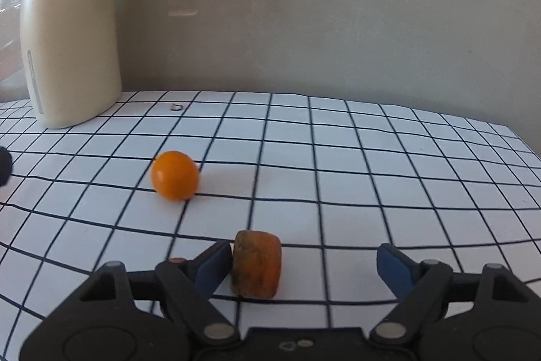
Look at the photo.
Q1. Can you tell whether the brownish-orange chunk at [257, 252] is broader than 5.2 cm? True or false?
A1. False.

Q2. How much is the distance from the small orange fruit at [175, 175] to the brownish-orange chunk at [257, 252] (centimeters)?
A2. ~9.3 cm

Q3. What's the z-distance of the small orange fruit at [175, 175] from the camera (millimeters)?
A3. It's 180 mm away.

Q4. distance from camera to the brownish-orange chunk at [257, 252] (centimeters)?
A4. It's about 12.3 cm away.

